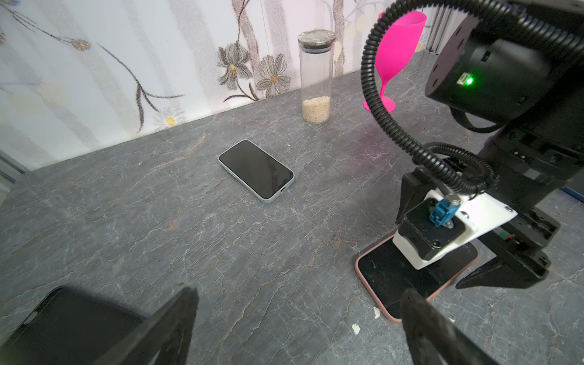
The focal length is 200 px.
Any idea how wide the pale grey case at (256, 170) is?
7.5 cm

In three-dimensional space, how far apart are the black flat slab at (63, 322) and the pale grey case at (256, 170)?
29.4 cm

